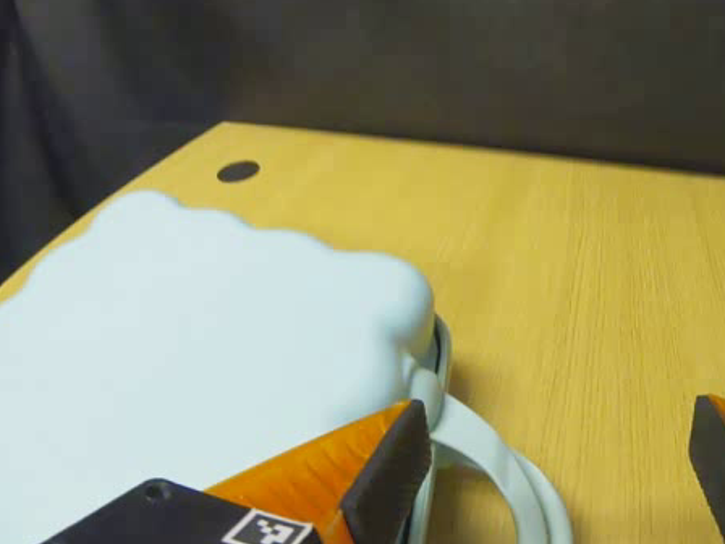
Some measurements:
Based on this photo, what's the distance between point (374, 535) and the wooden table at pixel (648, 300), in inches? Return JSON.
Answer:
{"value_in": 13.5}
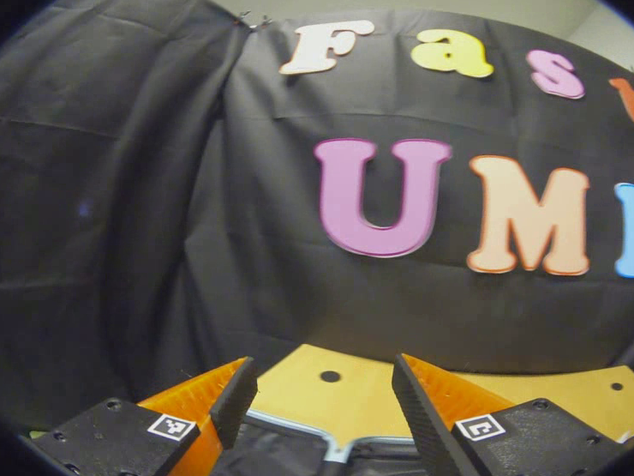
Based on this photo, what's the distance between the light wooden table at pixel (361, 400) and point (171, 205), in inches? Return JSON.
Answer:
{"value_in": 28.0}
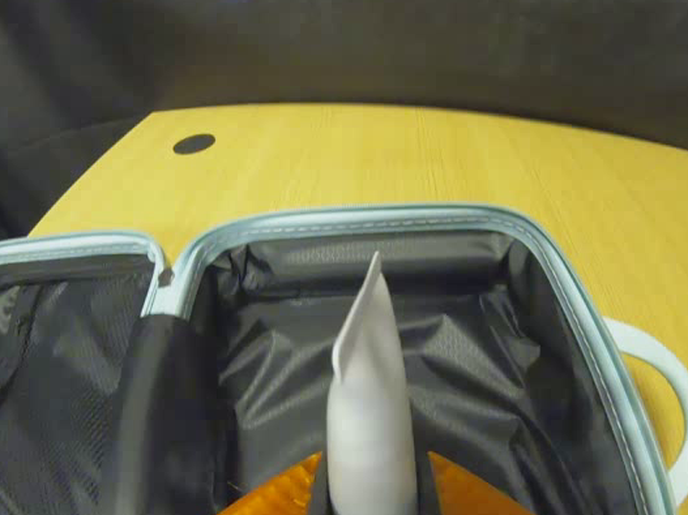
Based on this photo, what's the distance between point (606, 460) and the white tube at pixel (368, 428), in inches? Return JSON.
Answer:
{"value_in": 5.2}
